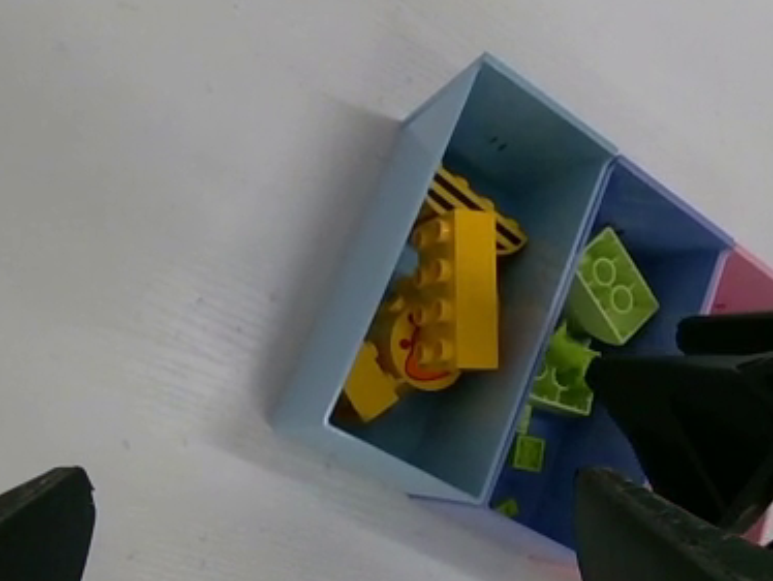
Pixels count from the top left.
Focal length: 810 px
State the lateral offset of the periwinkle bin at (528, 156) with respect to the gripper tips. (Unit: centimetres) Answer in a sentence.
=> In the left-right direction, the periwinkle bin at (528, 156) is displaced from the claw by 8.5 centimetres to the right.
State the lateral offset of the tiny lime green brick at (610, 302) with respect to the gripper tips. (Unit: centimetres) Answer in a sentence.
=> In the left-right direction, the tiny lime green brick at (610, 302) is displaced from the claw by 12.7 centimetres to the right.
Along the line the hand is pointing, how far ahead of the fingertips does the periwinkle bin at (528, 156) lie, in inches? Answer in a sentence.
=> Along where the gripper points, the separation between its tips and the periwinkle bin at (528, 156) is 9.3 inches.
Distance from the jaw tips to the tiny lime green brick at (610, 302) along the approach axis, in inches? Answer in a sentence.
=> The forward distance from the fingertips along the gripper's axis to the tiny lime green brick at (610, 302) is 7.6 inches.
